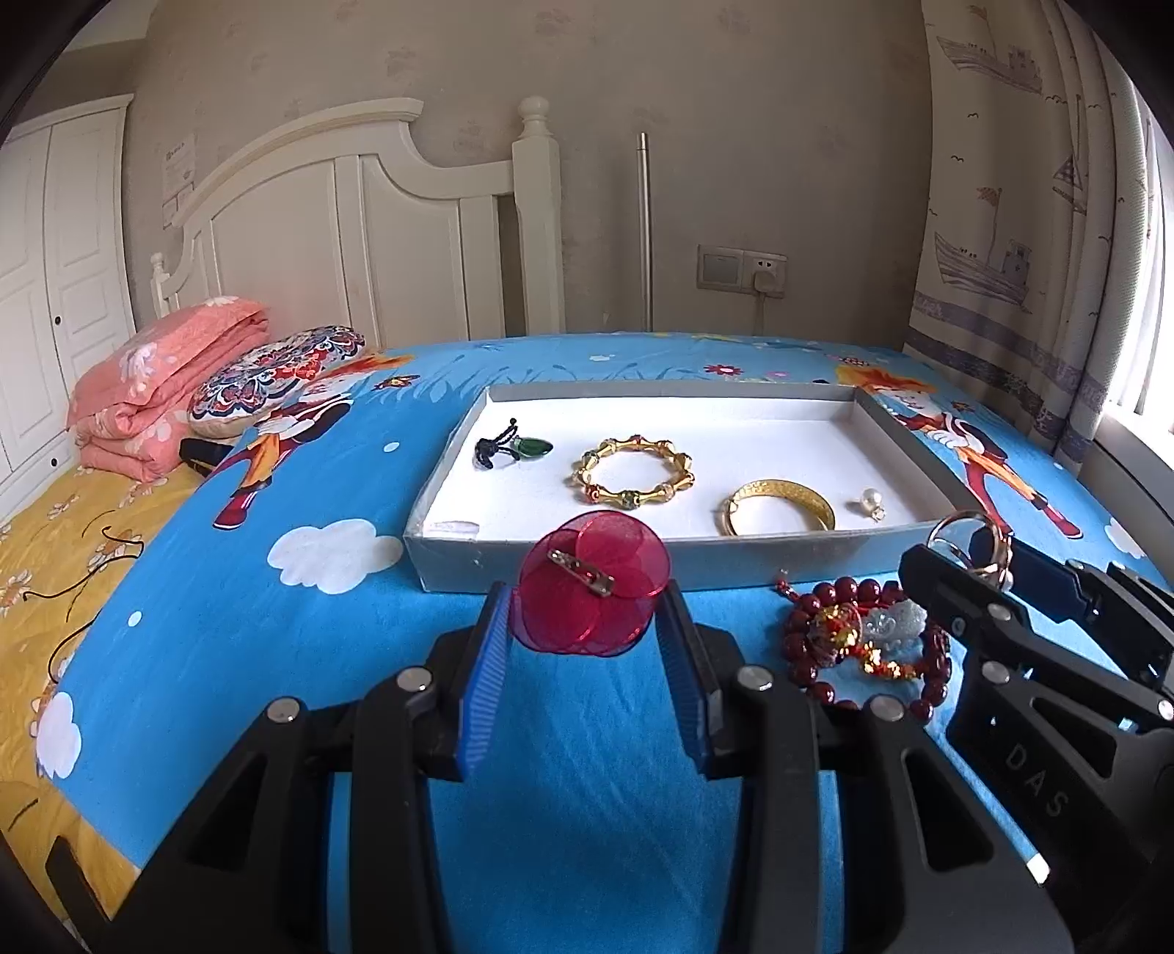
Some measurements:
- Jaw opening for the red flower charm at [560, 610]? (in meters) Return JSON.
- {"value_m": 0.038}
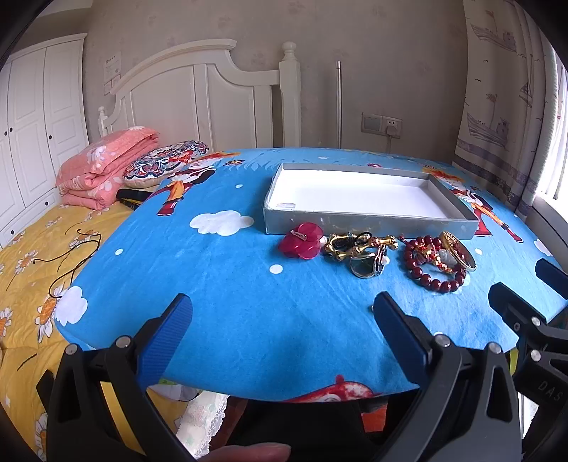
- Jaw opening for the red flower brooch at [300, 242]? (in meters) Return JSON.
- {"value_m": 0.037}
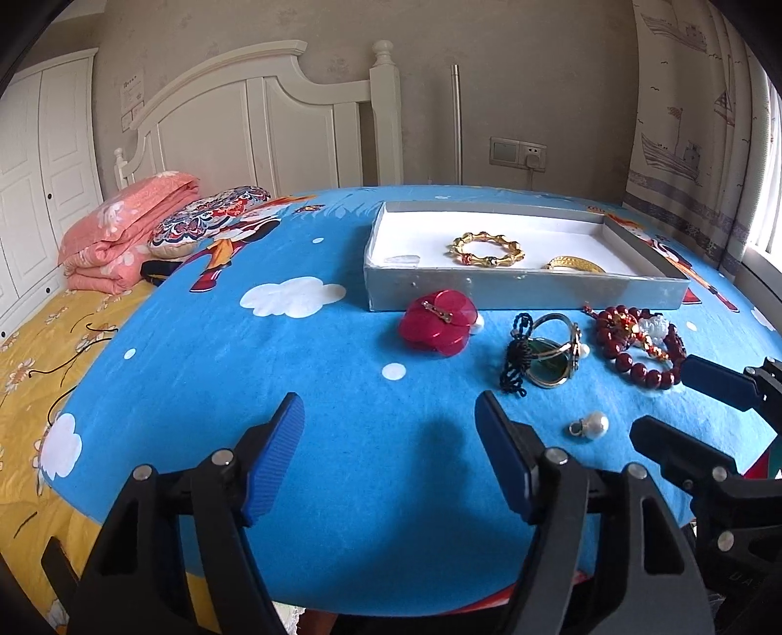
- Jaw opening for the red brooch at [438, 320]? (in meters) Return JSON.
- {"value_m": 0.039}
